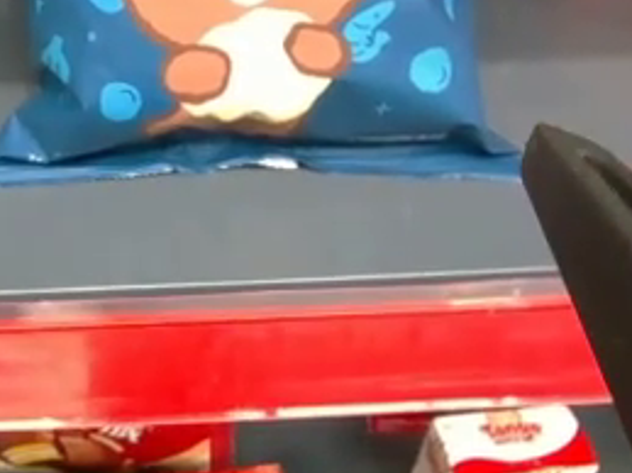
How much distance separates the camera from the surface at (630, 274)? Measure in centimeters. 10.4 centimeters
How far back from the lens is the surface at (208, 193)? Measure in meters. 0.296 meters
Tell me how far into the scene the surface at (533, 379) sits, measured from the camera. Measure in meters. 0.299 meters
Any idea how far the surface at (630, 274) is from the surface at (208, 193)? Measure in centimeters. 20.8 centimeters
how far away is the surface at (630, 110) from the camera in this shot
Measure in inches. 14.3 inches
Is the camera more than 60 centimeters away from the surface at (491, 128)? no
